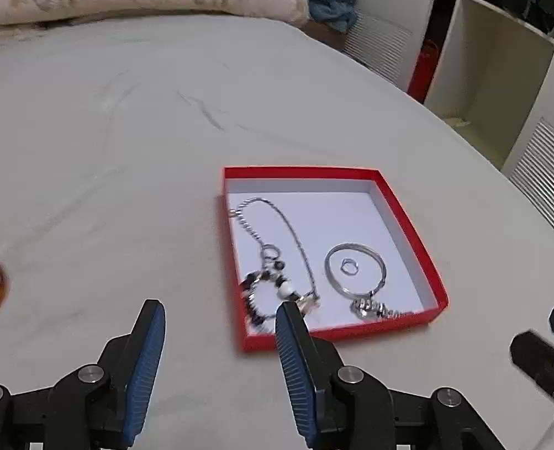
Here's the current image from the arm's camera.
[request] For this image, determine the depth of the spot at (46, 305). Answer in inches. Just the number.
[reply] 10.1
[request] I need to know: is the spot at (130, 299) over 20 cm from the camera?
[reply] Yes
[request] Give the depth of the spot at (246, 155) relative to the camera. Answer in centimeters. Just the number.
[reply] 47.2
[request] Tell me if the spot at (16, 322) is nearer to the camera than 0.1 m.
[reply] No
